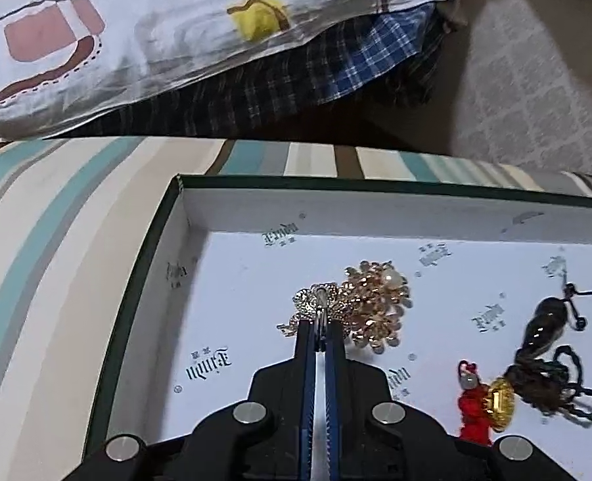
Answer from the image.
> Could you tell me how far apart the spot at pixel (376, 435) and the spot at pixel (171, 4) really are in m? Roughly is fine.
0.54 m
> What's the length of the vector from the spot at pixel (418, 142) to the spot at pixel (483, 408) in m? Roughly is fine.
0.92 m
> From this vantage point, how far off is the spot at pixel (418, 142) in m? Roughly is fine.
0.96 m
> Say the depth of the spot at pixel (483, 408). Give it in m. Roughly is fine.
0.13 m
> Find the depth of the spot at pixel (376, 435). Give it in m. Roughly is fine.
0.07 m
> For this image, determine the depth of the spot at pixel (45, 56). Give it in m. Roughly is fine.
0.36 m
